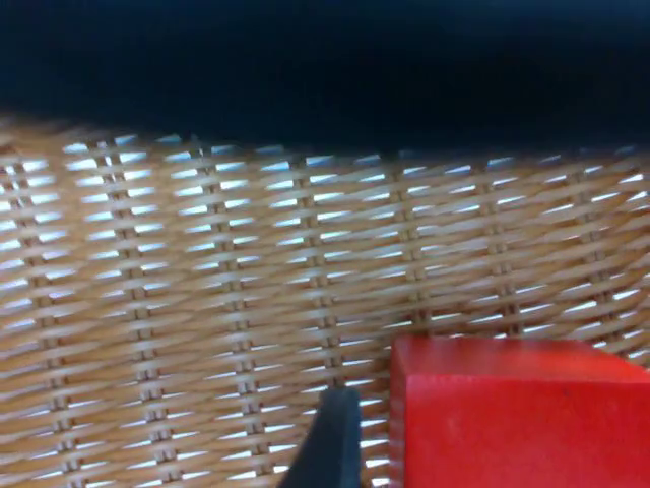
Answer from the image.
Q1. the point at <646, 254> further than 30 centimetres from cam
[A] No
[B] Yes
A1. A

